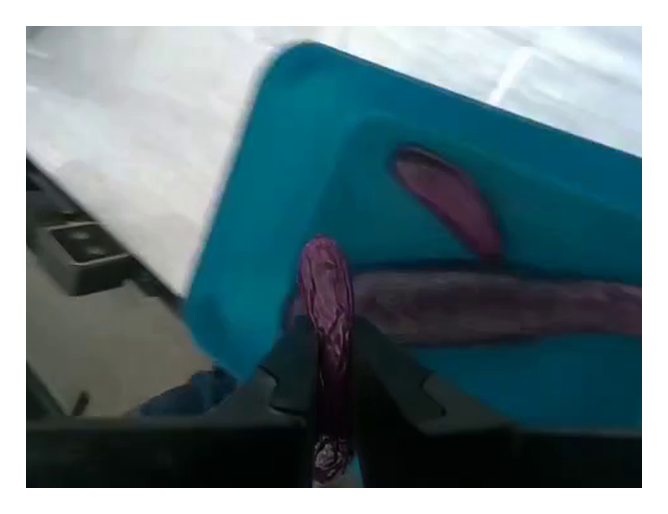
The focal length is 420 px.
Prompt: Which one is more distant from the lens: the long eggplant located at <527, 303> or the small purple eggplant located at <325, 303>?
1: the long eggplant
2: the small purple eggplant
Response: 1

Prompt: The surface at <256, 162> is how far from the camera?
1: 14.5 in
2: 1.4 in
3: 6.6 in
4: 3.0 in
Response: 3

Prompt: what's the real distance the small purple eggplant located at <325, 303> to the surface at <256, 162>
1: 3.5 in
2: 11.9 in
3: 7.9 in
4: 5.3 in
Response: 1

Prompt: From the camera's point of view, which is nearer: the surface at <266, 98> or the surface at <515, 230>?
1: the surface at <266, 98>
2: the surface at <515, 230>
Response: 1

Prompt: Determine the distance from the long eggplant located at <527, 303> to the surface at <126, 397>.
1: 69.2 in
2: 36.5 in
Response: 1

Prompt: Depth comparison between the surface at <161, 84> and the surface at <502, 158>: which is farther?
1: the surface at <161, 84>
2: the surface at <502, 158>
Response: 1

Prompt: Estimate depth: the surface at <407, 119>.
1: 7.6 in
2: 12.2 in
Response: 1

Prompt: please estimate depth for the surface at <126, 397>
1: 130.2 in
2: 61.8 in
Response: 2

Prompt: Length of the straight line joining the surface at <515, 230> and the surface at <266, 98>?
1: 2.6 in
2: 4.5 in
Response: 2

